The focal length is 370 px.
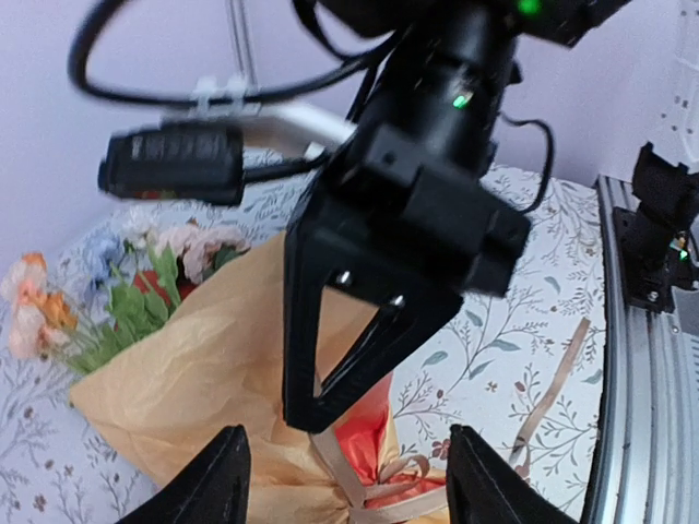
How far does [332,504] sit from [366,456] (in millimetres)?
38

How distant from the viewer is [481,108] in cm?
13.0

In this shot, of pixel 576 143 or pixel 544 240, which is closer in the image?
pixel 544 240

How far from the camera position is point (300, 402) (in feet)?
0.431

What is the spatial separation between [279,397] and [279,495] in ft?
0.207

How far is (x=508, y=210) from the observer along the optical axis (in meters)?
0.104

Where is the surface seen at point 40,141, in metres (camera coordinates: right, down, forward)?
(-0.454, -0.172, 0.405)

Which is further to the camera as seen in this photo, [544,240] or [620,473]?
[544,240]

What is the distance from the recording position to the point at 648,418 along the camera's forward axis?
228 millimetres

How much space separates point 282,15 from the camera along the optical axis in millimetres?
628

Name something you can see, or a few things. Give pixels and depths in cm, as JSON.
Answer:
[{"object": "paper", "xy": [208, 360], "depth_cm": 22.9}, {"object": "ribbon", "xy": [370, 492], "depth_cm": 18.7}]

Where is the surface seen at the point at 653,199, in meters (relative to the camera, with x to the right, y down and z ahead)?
(0.332, -0.063, 0.305)

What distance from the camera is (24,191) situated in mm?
401

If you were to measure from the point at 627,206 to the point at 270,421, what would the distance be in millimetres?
573

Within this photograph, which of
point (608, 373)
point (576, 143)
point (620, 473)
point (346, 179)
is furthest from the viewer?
point (576, 143)

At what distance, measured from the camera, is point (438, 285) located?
0.411ft

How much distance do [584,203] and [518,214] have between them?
481mm

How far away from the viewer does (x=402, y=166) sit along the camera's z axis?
96 mm
